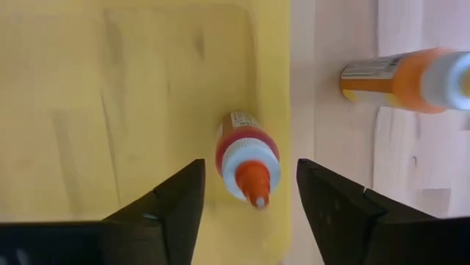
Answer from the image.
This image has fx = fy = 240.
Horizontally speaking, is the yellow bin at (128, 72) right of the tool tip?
no
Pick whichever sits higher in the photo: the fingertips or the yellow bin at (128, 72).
the yellow bin at (128, 72)
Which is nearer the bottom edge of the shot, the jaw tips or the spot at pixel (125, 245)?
the spot at pixel (125, 245)
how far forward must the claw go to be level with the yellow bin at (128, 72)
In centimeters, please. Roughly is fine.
10 centimeters
